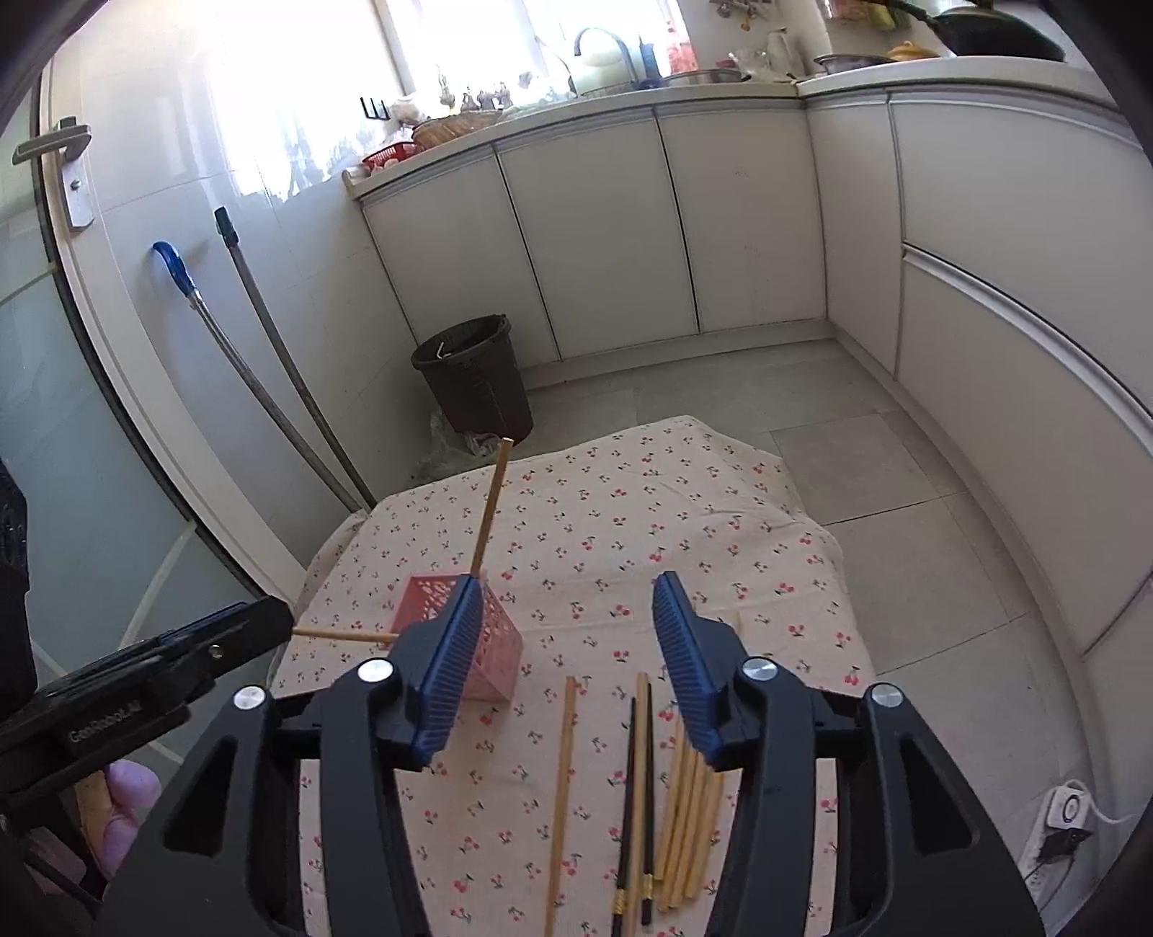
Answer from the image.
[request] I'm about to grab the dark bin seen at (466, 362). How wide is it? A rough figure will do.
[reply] The span of the dark bin seen at (466, 362) from edge to edge is 213 millimetres.
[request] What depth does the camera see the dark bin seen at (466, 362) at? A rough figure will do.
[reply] The distance from the camera to the dark bin seen at (466, 362) is 957 millimetres.
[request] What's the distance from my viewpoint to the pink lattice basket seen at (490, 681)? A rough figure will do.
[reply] Judging by eye, the pink lattice basket seen at (490, 681) is 319 millimetres from the camera.
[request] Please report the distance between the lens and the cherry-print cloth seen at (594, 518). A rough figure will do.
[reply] The distance between the lens and the cherry-print cloth seen at (594, 518) is 483 millimetres.
